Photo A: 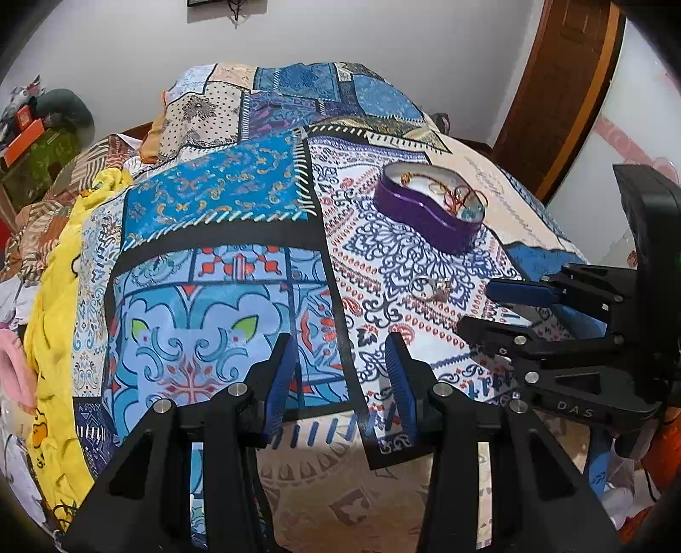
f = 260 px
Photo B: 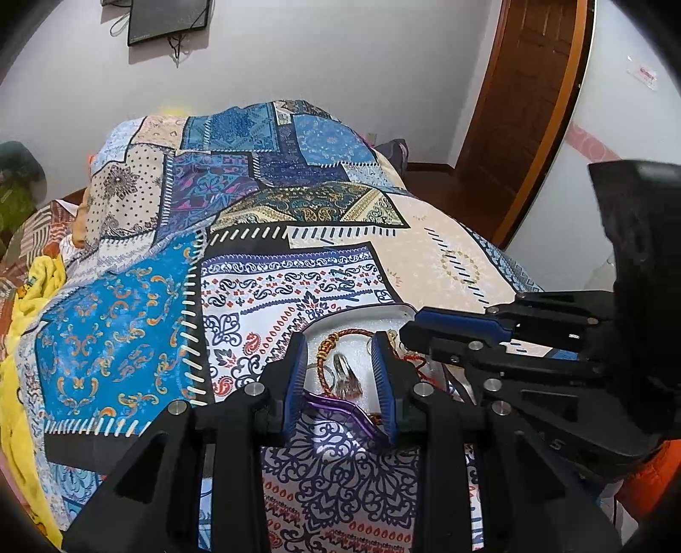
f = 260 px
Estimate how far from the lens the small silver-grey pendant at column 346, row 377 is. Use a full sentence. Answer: Seen from the camera, the small silver-grey pendant at column 346, row 377 lies at a depth of 14.5 cm.
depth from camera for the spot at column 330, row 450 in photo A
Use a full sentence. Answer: The camera sees the spot at column 330, row 450 in photo A at a depth of 11.1 cm.
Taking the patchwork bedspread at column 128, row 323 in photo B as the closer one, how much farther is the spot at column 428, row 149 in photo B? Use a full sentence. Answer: The distance from the camera to the spot at column 428, row 149 in photo B exceeds that to the patchwork bedspread at column 128, row 323 in photo B by 169.9 cm.
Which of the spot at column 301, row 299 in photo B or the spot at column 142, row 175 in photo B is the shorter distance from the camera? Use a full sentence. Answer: Out of the spot at column 301, row 299 in photo B and the spot at column 142, row 175 in photo B, closest to the camera is the spot at column 301, row 299 in photo B.
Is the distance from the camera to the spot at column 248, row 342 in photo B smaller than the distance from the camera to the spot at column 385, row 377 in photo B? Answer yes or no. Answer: No.
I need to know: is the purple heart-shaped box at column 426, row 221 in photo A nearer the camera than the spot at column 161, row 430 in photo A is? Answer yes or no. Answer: No.
